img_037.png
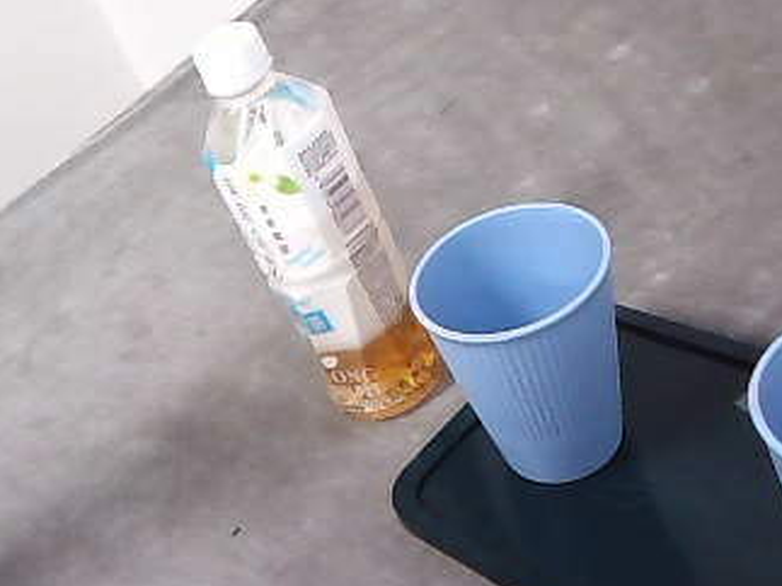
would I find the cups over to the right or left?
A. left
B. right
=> B
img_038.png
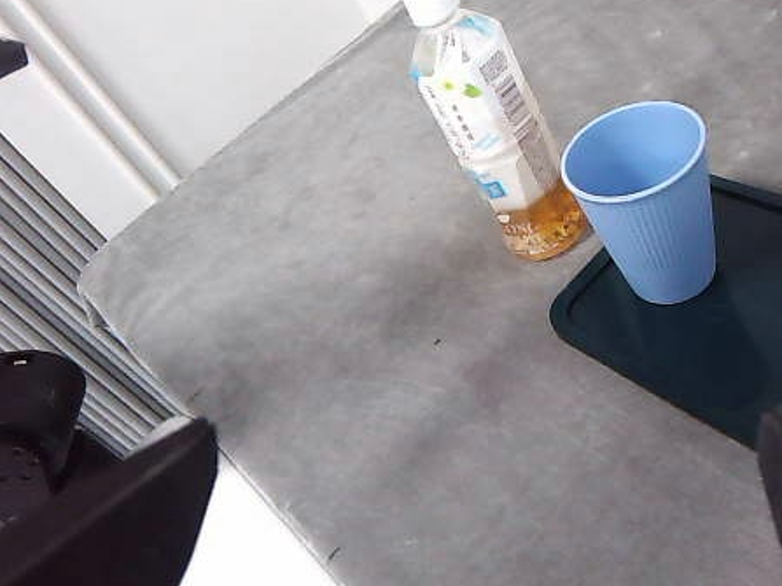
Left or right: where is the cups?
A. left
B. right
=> B
